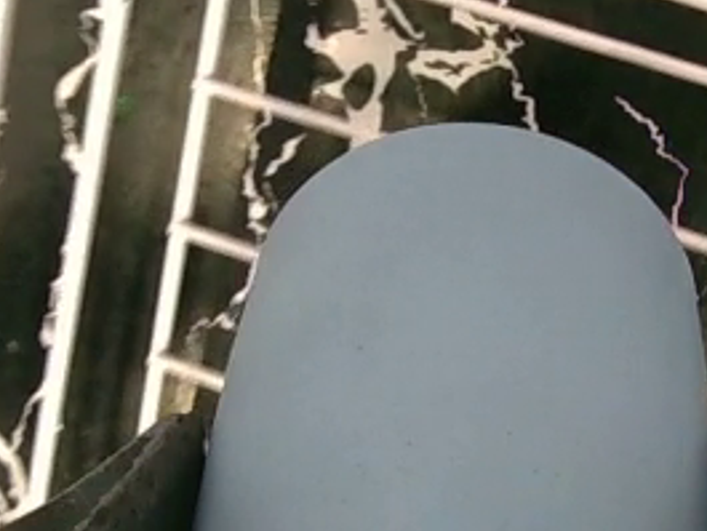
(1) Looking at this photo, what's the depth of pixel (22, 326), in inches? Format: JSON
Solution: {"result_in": 10.3}
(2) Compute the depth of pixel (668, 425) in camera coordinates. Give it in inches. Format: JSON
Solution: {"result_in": 4.9}
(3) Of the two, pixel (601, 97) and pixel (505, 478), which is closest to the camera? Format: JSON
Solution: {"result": "pixel (505, 478)"}
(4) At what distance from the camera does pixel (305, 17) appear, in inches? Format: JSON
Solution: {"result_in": 8.8}
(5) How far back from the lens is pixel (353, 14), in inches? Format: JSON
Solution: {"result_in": 8.7}
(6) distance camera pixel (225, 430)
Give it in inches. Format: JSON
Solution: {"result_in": 5.2}
